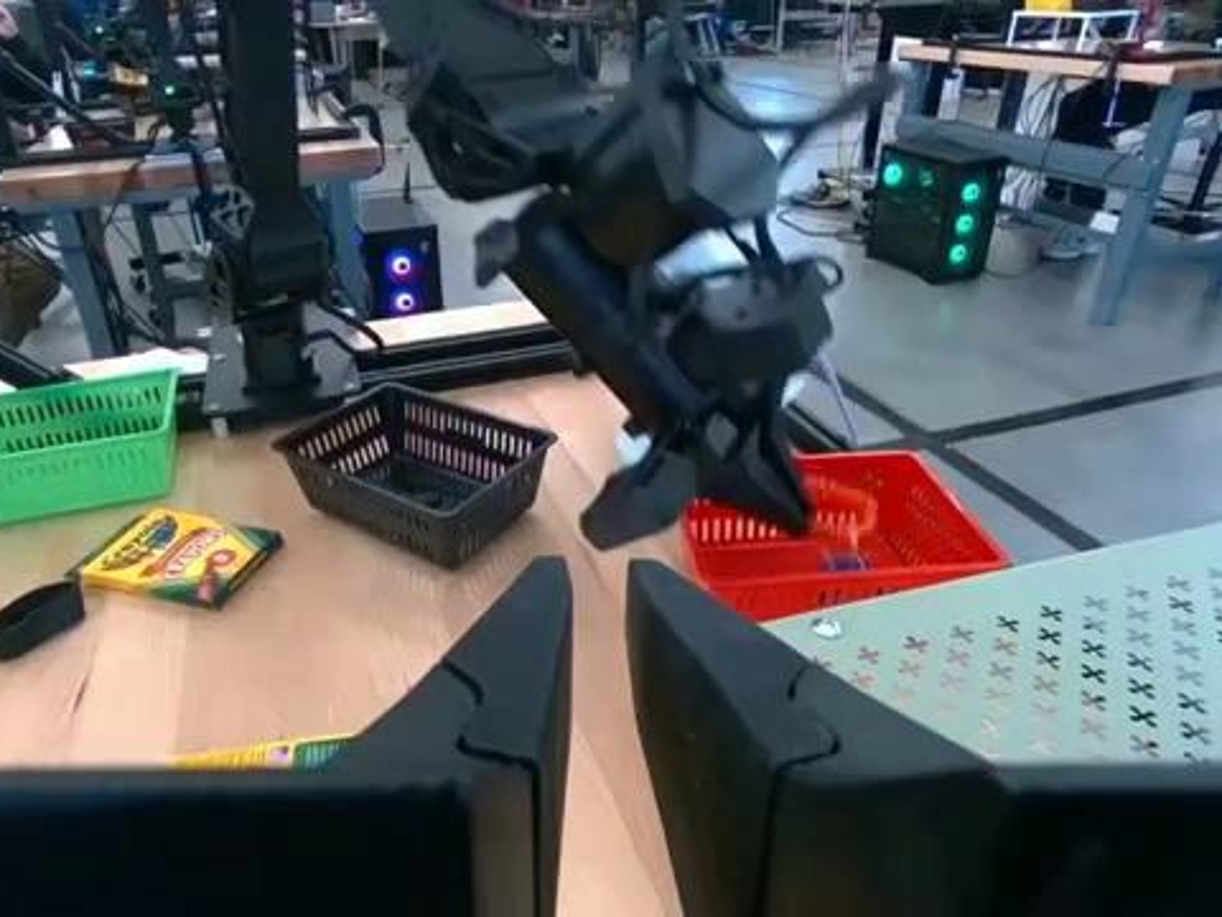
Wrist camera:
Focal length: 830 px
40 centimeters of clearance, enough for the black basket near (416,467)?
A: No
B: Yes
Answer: B
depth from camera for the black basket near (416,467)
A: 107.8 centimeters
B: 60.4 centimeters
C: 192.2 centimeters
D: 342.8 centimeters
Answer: B
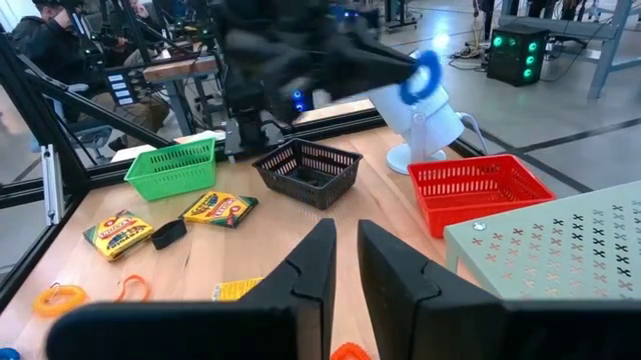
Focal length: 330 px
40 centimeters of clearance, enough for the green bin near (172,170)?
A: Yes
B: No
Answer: A
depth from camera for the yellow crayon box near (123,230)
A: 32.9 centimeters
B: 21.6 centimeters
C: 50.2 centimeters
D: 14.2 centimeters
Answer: C
